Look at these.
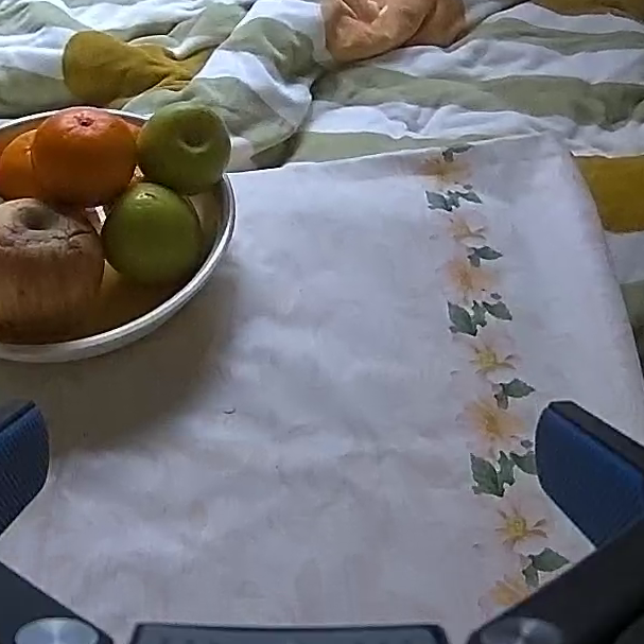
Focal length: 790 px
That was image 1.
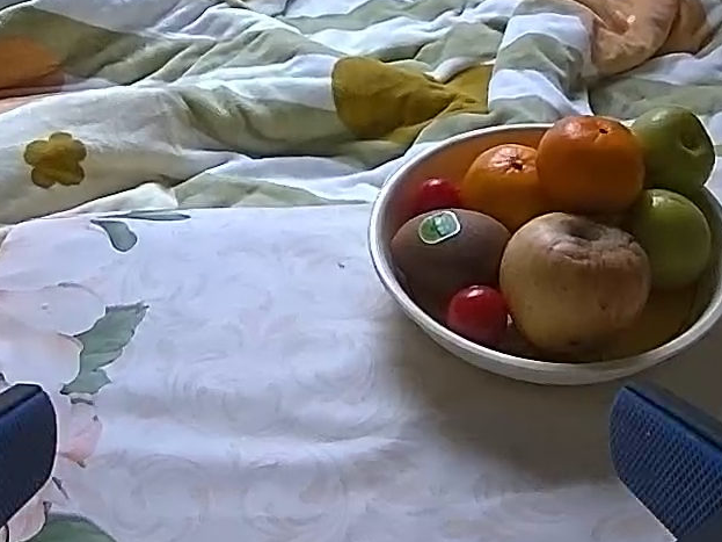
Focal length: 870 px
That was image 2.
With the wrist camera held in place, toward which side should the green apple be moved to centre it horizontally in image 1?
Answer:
right
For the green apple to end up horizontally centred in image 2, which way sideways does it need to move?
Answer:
left
